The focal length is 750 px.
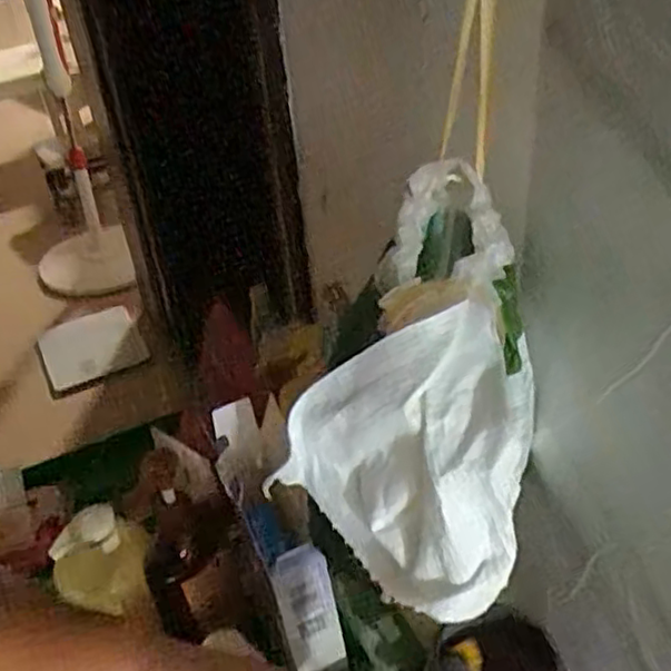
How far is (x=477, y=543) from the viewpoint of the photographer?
335 millimetres

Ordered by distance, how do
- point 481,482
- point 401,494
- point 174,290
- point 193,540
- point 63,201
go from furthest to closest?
point 63,201
point 174,290
point 193,540
point 401,494
point 481,482

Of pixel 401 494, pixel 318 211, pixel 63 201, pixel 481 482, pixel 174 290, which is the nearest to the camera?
pixel 481 482

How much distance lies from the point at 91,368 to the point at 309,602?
1.675 meters

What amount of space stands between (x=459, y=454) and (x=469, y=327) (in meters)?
0.061

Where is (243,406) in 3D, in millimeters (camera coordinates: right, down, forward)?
(-76, 59, 618)

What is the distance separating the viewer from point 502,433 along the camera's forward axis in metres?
0.323

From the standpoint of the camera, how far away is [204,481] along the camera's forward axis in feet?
2.063

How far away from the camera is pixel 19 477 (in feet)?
2.902

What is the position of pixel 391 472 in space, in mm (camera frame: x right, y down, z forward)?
(28, 68, 370)

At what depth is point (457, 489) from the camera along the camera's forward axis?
0.327 meters

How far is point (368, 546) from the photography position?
1.287ft

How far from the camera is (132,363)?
2.110 metres

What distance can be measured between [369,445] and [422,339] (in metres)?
0.068

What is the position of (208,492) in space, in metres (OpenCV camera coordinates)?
(-0.106, 0.131, 0.627)

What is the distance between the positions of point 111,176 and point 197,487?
2.083 meters

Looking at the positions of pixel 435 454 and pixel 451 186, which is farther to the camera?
pixel 451 186

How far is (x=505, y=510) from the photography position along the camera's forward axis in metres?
0.330

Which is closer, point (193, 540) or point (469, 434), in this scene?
point (469, 434)

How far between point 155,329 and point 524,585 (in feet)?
5.577

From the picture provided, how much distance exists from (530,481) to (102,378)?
1810mm

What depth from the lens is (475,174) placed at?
372mm

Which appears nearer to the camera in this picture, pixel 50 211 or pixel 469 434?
pixel 469 434
